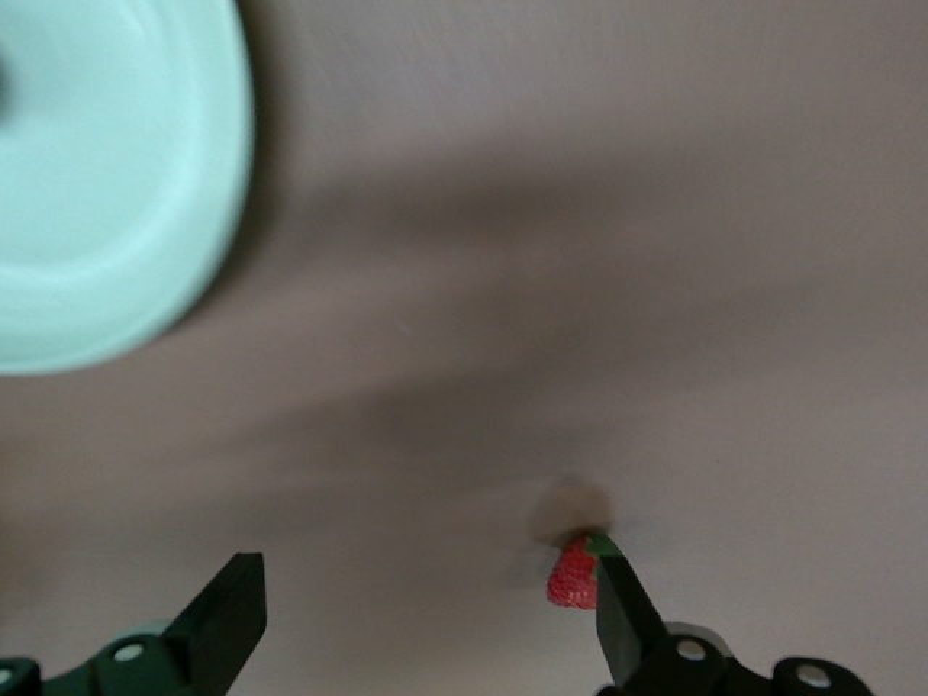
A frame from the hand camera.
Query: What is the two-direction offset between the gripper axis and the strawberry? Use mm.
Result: Right by 57 millimeters and down by 49 millimeters.
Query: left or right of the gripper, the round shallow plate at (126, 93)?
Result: Left.
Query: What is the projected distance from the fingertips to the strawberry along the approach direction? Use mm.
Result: 86 millimeters.
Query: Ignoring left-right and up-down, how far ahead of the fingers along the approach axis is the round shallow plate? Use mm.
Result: 25 millimeters.
